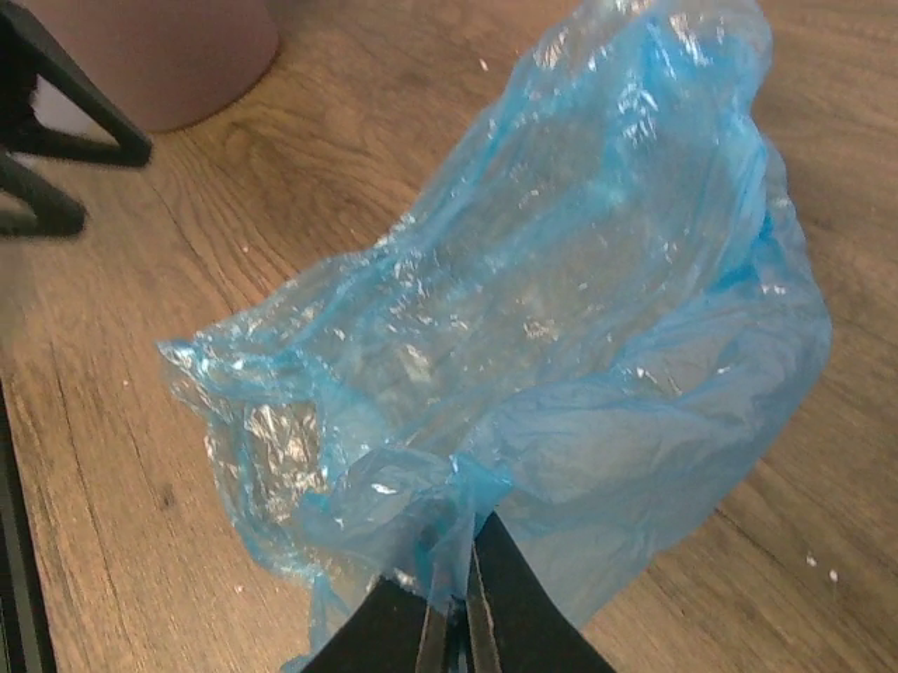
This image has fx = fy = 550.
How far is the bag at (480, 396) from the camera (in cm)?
26.8
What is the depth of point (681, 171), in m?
0.297
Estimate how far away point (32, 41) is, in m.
0.238
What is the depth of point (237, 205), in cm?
45.7
